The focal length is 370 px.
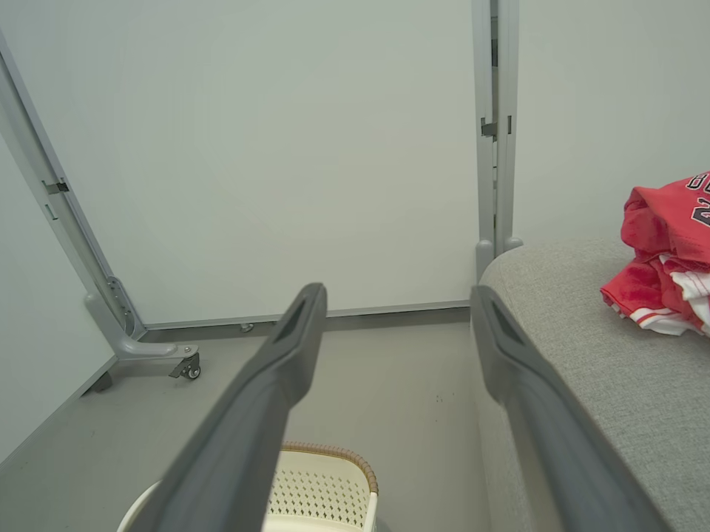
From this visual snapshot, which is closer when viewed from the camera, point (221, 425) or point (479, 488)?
point (221, 425)

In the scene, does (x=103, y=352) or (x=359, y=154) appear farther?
(x=103, y=352)

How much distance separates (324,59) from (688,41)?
2.190 feet

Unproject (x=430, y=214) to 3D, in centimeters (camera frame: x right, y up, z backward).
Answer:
(17.1, 11.5, -80.1)

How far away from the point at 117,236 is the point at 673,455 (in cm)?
109.6

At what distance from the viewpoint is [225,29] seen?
69.9cm

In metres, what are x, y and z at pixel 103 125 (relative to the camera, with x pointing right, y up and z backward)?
(-0.547, 0.308, -0.818)

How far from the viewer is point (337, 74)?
0.71 metres

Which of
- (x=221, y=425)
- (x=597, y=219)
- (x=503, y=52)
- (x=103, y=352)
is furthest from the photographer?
(x=103, y=352)

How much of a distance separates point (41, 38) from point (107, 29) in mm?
154

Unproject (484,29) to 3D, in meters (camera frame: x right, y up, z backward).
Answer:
(0.236, 0.434, -0.637)

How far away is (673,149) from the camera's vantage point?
656 mm

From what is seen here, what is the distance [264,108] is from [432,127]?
346 millimetres

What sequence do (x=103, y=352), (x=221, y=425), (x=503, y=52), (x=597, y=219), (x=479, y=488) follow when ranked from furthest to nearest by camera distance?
(x=103, y=352) → (x=597, y=219) → (x=503, y=52) → (x=479, y=488) → (x=221, y=425)

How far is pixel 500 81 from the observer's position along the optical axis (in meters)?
0.67

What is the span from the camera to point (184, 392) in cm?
89.4

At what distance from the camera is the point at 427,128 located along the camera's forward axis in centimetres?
72.5

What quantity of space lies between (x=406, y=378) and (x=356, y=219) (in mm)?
375

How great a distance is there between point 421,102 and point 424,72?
0.05 meters

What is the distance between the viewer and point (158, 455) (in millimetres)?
736

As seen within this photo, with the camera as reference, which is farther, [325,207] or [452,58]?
[325,207]

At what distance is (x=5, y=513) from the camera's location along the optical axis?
67.8cm

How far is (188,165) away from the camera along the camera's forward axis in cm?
83.3
